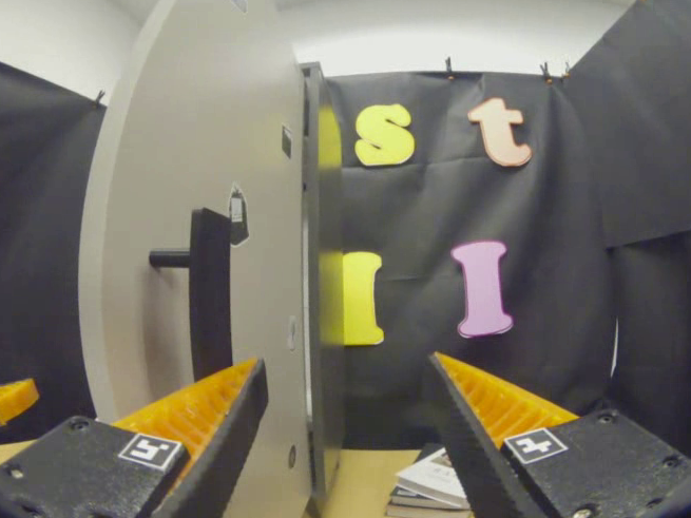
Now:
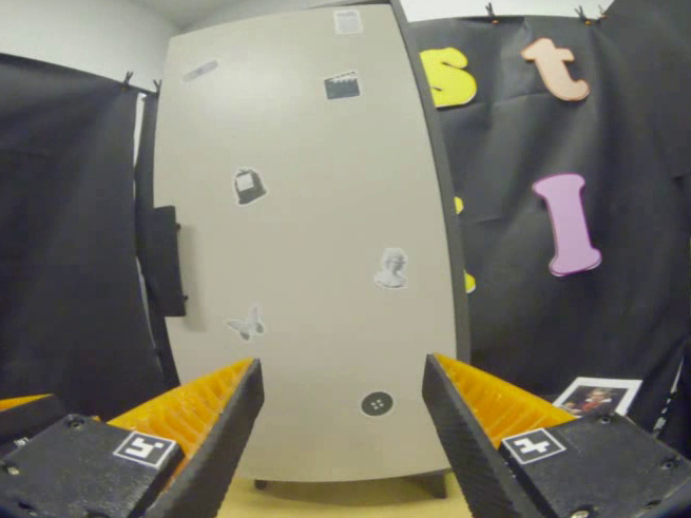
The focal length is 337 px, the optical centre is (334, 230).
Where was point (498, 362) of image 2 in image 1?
hidden
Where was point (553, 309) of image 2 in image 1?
hidden
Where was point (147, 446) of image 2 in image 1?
on the gripper
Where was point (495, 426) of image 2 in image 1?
on the gripper
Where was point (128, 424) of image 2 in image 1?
on the gripper
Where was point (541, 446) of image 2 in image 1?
on the gripper
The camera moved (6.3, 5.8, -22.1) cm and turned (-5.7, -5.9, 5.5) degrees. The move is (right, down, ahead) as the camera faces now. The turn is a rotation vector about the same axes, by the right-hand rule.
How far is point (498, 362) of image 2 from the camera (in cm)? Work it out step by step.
Match in image 1: hidden, so can't triangulate
Estimated depth ~ 83.9 cm
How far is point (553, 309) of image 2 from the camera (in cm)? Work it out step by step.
Match in image 1: hidden, so can't triangulate
Estimated depth ~ 79.2 cm
